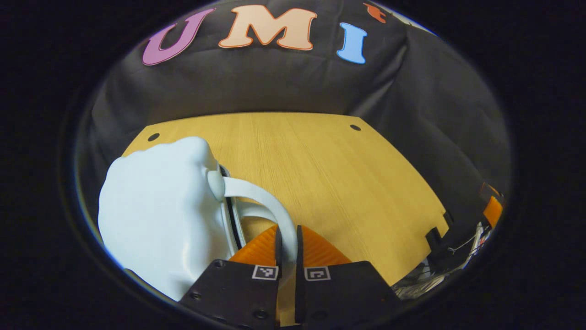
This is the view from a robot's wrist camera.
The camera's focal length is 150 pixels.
- Find the depth of point (244, 94).
- I'd estimate 20.9 inches.
- Find the depth of point (287, 57).
- I'd estimate 17.0 inches.
- Find the depth of point (355, 64).
- I'd estimate 19.3 inches.
- Find the depth of point (387, 162).
- I'd estimate 19.2 inches.
- Find the depth of point (287, 119).
- I'd estimate 23.6 inches.
- Find the depth of point (303, 173).
- I'd estimate 14.7 inches.
- Given 5 inches, is point (349, 267) nearer the camera than that? Write 1 for yes and 0 for no.
- 1
